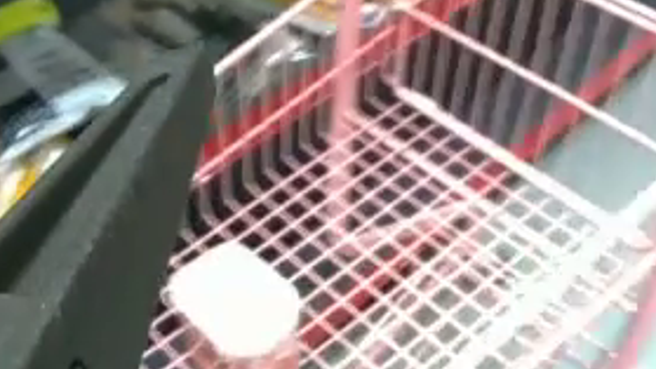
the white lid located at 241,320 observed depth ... 57.6 centimetres
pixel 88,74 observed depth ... 89.7 centimetres
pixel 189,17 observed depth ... 102.3 centimetres
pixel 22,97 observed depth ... 88.9 centimetres
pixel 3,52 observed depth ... 95.0 centimetres
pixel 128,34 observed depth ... 100.1 centimetres
